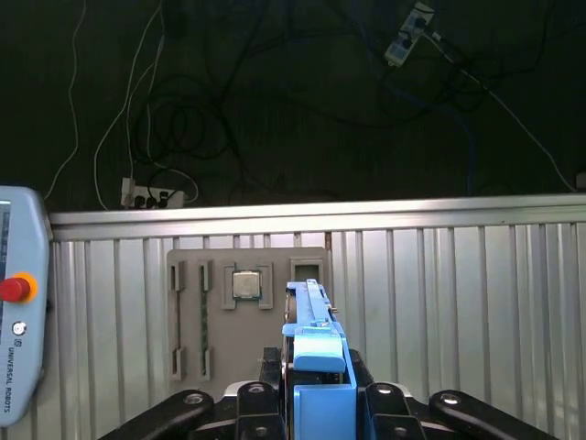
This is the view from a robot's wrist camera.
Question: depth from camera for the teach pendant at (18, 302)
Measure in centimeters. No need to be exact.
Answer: approximately 44 cm

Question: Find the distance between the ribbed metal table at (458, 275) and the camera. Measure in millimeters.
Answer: approximately 471 mm

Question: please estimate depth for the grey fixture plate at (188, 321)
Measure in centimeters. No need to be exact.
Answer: approximately 46 cm

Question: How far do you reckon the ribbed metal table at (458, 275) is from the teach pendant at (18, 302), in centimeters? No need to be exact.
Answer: approximately 56 cm

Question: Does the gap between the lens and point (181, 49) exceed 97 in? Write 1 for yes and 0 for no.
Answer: 0

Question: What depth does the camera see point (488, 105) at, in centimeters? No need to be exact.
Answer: approximately 131 cm

